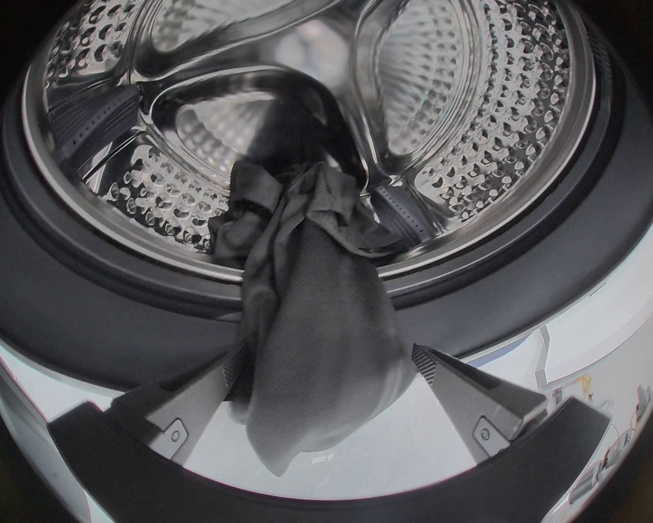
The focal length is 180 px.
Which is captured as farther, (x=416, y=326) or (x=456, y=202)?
(x=456, y=202)

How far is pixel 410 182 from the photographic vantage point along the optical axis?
0.295 metres

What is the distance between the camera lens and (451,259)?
0.118 m

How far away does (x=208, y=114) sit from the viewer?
0.174 metres

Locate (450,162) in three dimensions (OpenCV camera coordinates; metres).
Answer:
(0.204, -0.161, 0.229)

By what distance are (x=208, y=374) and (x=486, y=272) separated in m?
0.184

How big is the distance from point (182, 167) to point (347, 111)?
0.259m

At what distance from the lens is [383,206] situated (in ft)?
0.876

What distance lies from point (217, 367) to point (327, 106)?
0.922 ft

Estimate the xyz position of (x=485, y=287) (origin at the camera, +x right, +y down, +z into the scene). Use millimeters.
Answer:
(118, 20, 102)

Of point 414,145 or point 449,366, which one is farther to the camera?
point 414,145

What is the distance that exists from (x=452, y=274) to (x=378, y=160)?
9.44 inches

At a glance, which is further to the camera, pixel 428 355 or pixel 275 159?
pixel 275 159

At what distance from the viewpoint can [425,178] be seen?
0.269 m

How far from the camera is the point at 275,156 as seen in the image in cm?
26.0

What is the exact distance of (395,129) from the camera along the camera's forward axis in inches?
9.36

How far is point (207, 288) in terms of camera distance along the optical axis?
0.097 metres

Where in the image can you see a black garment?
(319, 341)
